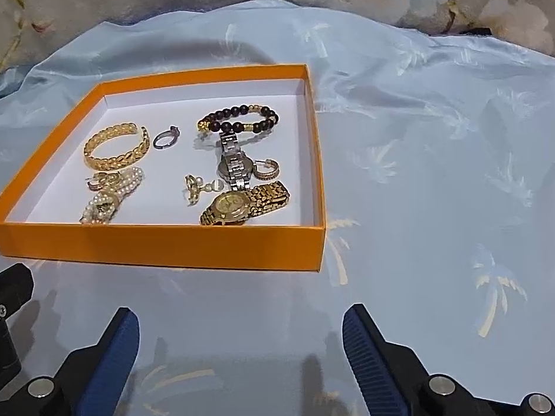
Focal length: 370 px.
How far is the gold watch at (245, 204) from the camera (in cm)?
21.4
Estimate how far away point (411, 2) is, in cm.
35.3
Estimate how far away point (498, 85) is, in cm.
27.4
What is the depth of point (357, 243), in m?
0.192
